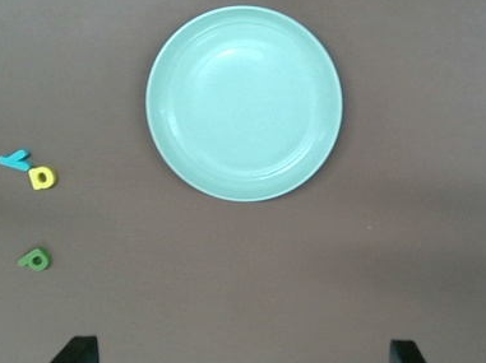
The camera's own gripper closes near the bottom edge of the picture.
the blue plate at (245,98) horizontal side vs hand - Left
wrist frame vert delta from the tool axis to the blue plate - Up by 9 cm
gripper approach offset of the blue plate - 37 cm
